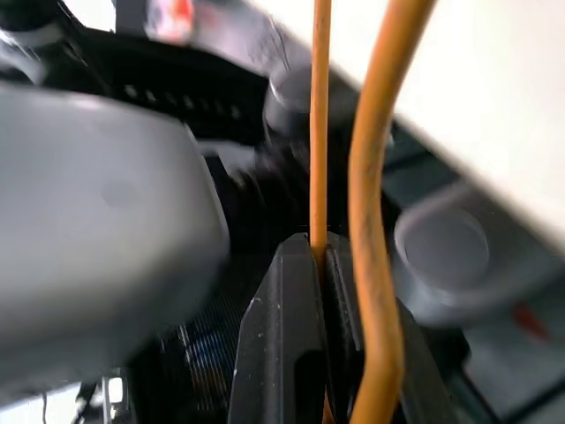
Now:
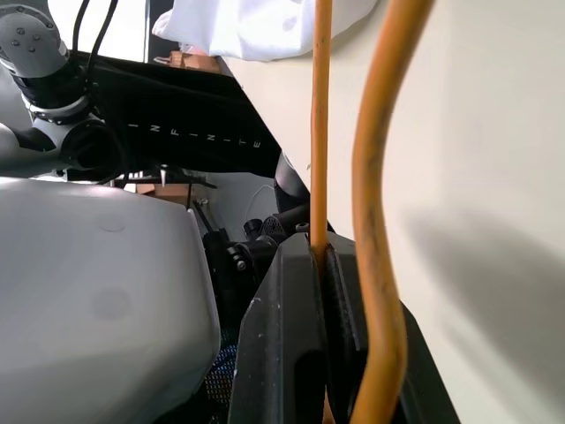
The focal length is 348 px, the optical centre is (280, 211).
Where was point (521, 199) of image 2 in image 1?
out of view
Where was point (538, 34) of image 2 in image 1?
out of view
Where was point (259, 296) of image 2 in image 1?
on the gripper
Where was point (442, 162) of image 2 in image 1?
out of view
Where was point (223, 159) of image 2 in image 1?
[202, 125]
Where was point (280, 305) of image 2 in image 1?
on the gripper
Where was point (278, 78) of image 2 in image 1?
out of view
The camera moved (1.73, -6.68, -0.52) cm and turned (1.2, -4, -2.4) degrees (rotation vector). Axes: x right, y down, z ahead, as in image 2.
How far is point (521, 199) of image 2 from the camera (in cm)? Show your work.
Same point in image 1: out of view, so can't triangulate
Depth by eye ~ 10.7 cm
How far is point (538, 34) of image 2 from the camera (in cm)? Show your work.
Same point in image 1: out of view, so can't triangulate
Depth by eye ~ 10.4 cm
